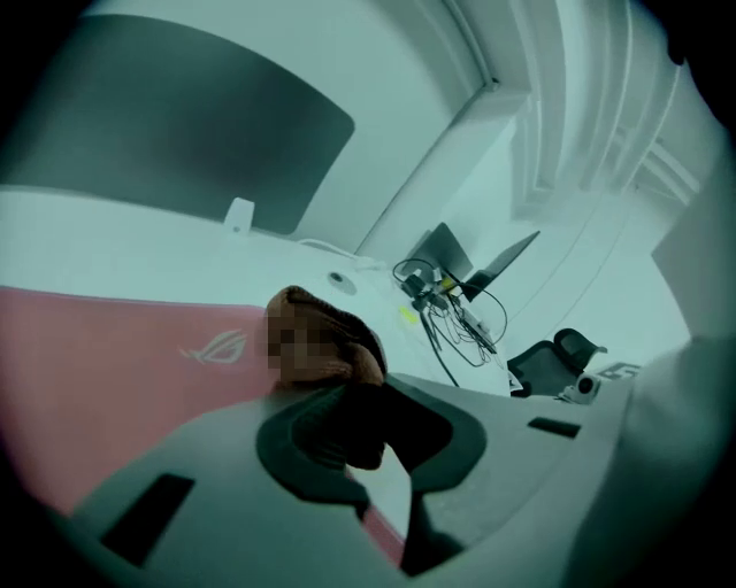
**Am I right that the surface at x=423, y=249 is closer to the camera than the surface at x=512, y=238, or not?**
Yes.

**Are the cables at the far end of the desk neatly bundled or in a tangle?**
The cables are lying in a loose tangle.

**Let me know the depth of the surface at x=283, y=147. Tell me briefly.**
It's about 0.190 m away.

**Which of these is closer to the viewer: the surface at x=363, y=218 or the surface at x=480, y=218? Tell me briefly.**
The surface at x=363, y=218, by the look of it.

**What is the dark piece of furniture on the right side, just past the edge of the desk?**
An office chair

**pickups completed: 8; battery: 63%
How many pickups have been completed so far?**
8 pickups

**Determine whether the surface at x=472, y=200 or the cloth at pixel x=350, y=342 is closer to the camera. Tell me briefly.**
The cloth at pixel x=350, y=342, it seems.

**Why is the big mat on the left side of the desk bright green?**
It isn't green; it's pinkish red.

